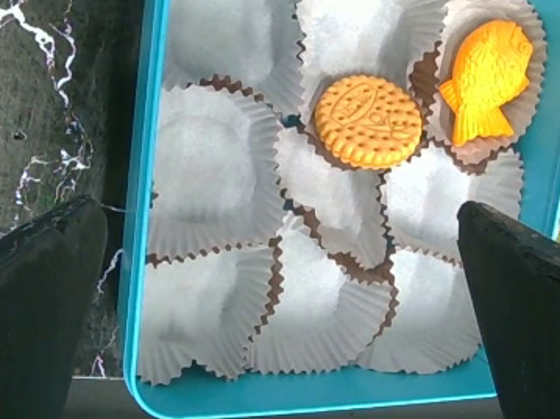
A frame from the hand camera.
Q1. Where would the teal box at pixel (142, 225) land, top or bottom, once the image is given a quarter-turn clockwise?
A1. top

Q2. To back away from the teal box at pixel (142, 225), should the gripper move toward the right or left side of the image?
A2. right

